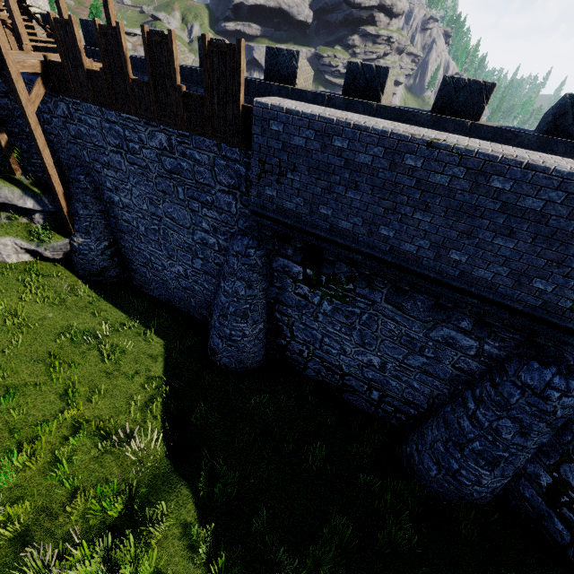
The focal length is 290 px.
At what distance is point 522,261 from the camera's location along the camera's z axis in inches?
212

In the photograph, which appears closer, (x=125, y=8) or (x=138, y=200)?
(x=138, y=200)

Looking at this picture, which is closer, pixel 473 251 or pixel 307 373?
pixel 473 251

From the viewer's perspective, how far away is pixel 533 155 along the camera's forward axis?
193 inches

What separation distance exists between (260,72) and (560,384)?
92.9m

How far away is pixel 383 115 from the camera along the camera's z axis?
28.8ft

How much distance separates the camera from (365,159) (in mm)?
5875

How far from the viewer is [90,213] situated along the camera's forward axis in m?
12.3

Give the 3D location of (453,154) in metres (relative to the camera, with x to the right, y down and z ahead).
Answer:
(2.96, -2.35, 5.11)

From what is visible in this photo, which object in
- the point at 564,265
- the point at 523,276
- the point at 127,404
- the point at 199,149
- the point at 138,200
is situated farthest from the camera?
the point at 138,200

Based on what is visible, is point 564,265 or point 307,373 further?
point 307,373

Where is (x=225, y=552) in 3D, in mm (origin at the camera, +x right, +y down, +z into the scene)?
(-1253, 5422, 5852)

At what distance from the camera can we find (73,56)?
8.99 m

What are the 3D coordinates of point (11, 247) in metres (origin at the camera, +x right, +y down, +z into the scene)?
(-11.94, -1.73, 12.43)

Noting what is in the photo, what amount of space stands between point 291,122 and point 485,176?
3.95m

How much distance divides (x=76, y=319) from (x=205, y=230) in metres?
6.52

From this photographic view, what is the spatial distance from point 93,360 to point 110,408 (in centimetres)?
215

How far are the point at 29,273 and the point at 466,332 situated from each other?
1642 centimetres

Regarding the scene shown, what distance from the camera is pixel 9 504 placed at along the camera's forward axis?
6.10 metres

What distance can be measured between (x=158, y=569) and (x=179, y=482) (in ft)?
5.79

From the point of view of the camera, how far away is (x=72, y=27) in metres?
8.39

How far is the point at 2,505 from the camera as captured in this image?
631 centimetres

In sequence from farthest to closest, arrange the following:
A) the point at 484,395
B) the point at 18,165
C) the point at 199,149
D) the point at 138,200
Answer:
the point at 18,165 > the point at 138,200 > the point at 199,149 > the point at 484,395
